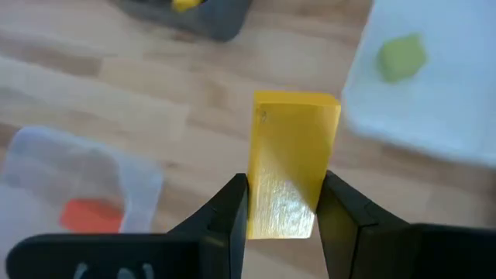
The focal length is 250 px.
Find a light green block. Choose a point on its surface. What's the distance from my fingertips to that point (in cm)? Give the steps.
Where the fingertips would meet: at (275, 184), depth ≈ 10.9 cm
Light green block: at (401, 57), depth ≈ 22.5 cm
Forward = object depth − fingertip depth = 22.5 − 10.9 = 11.6 cm
Right of the fingertips ≈ 12.6 cm
Down from the fingertips ≈ -9.5 cm
Distance = √(forward² + right² + down²) = √(11.6² + 12.6² + (-9.5)²) = 19.6 cm
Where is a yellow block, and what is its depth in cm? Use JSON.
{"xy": [295, 115], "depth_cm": 8.3}
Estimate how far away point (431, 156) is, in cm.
23.8
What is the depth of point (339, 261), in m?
0.07
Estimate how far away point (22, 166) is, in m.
0.35
